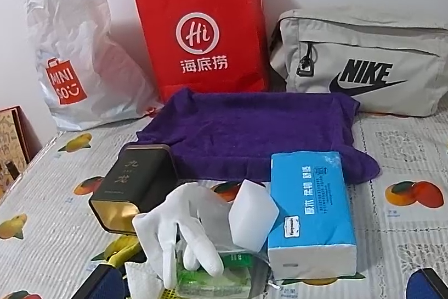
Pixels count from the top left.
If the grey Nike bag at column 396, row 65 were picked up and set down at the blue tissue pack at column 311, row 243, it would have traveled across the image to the left.
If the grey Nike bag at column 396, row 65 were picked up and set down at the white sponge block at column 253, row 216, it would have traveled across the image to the left.
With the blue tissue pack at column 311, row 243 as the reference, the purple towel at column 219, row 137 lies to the left in the picture.
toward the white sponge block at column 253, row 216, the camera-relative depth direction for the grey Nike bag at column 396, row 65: closer
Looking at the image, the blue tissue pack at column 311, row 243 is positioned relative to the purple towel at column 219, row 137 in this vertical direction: down.
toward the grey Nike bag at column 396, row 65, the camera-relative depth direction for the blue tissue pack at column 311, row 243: farther
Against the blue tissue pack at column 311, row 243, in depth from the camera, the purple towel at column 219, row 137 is farther.
